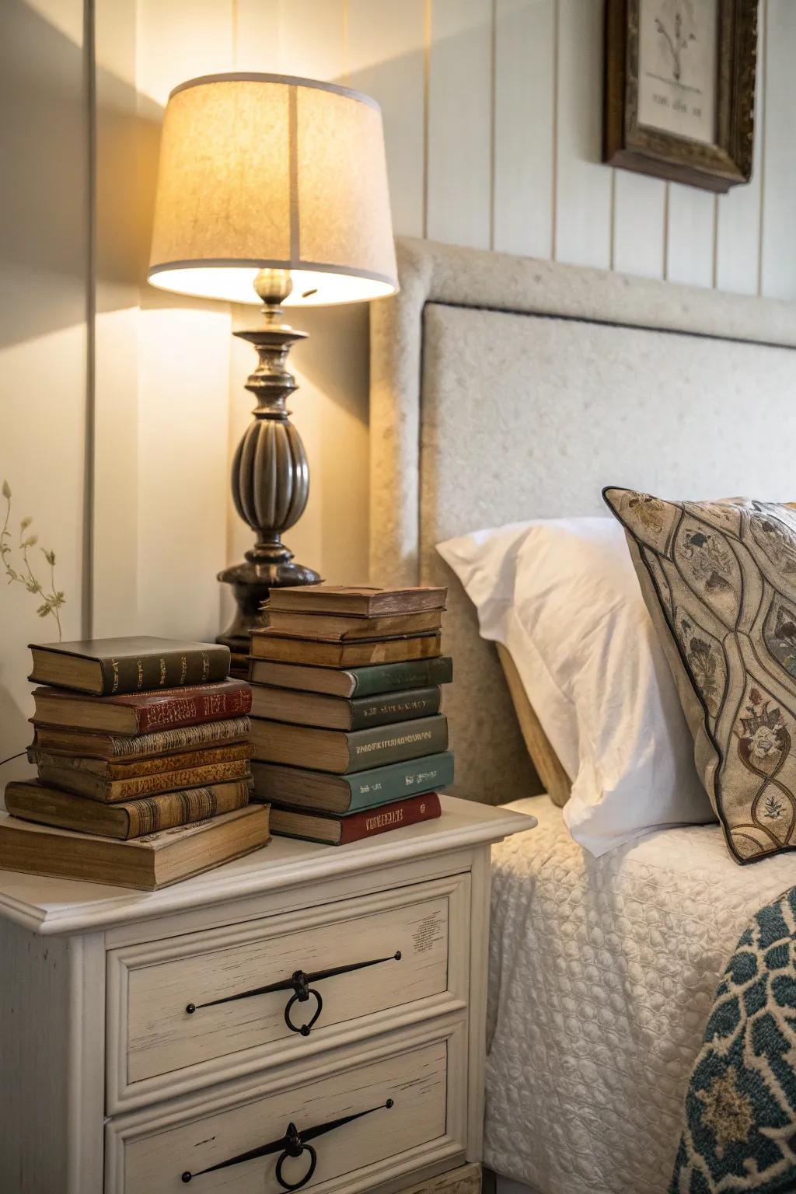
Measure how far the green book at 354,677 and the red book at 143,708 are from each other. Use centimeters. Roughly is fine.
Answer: 24cm.
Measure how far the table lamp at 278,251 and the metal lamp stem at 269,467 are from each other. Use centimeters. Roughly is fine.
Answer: 27cm.
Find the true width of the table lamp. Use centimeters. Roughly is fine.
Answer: 26cm.
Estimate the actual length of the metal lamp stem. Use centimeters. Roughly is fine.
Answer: 44cm.
